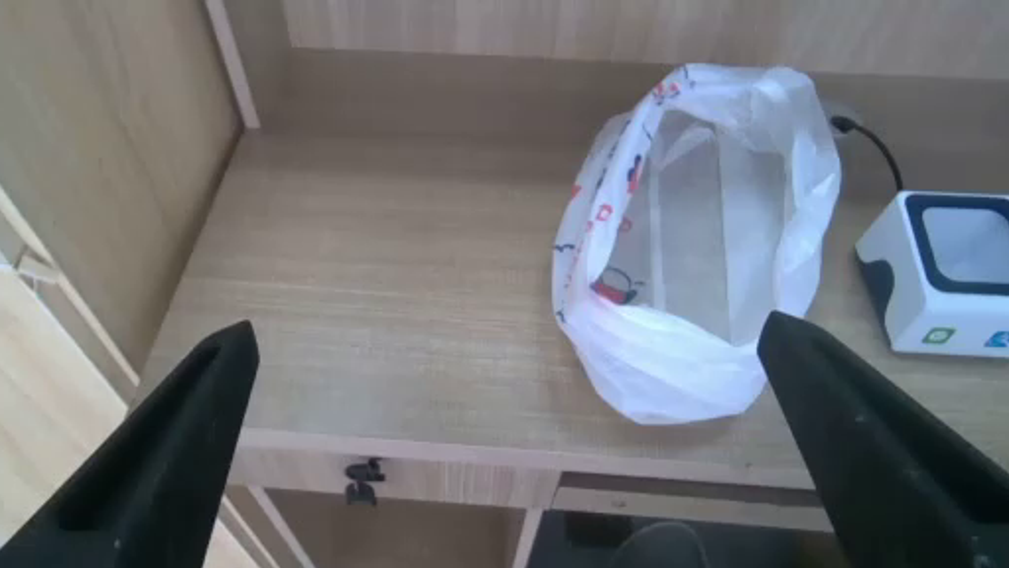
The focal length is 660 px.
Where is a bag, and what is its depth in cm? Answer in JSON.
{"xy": [706, 188], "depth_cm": 59.4}
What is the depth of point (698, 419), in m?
0.45
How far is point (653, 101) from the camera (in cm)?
52.2
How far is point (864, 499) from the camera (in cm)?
9.5
